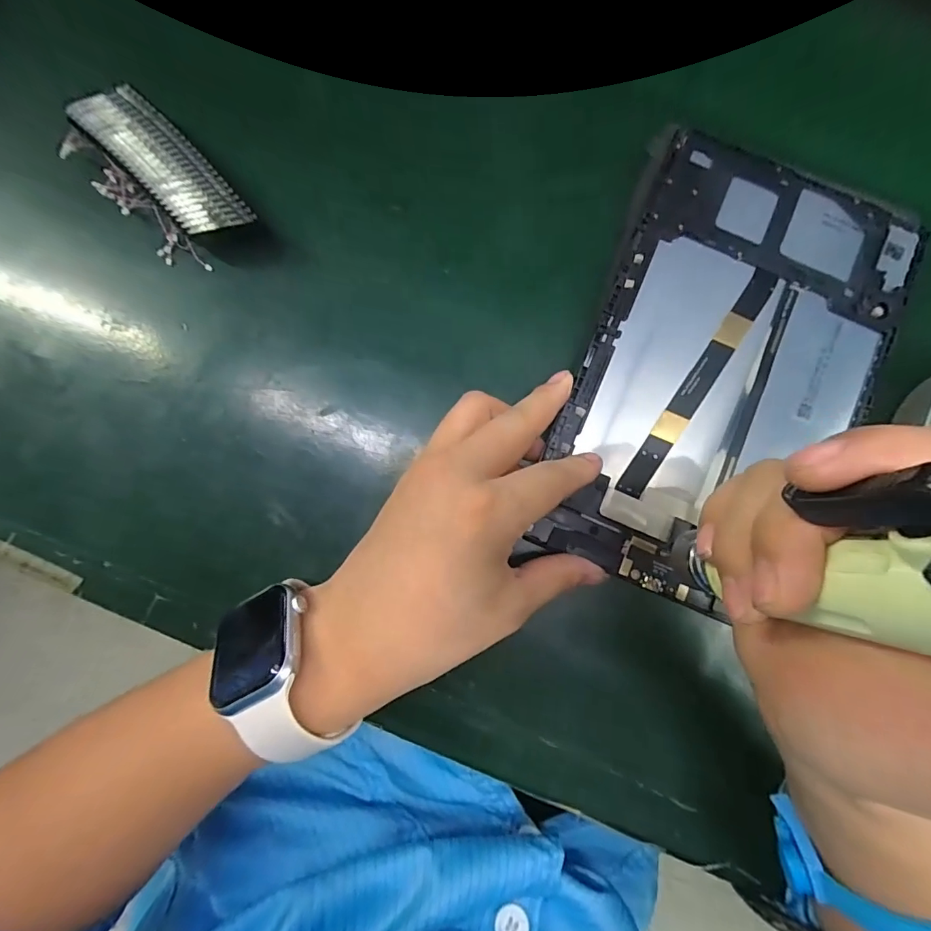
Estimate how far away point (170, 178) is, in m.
0.227
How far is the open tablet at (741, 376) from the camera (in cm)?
24.3
